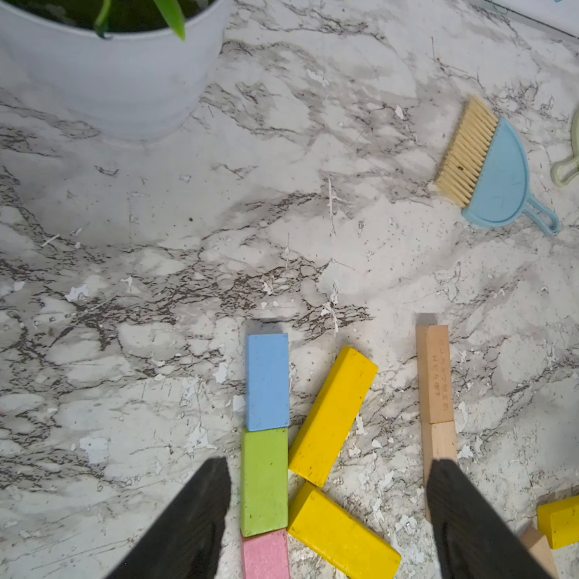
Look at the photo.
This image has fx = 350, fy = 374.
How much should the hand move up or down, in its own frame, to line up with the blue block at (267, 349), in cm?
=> Down 6.2 centimeters
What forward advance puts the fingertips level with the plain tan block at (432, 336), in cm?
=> 17.7 centimeters
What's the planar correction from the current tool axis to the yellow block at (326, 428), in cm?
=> Right 0.1 centimeters and down 11.4 centimeters
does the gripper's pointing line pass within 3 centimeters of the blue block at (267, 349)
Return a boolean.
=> False
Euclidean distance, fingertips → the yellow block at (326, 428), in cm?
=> 16.1 centimeters
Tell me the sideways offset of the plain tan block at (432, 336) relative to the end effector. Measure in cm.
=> Right 9.0 centimeters
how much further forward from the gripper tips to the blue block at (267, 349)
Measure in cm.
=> 13.1 centimeters
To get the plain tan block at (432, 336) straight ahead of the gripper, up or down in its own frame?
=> Down
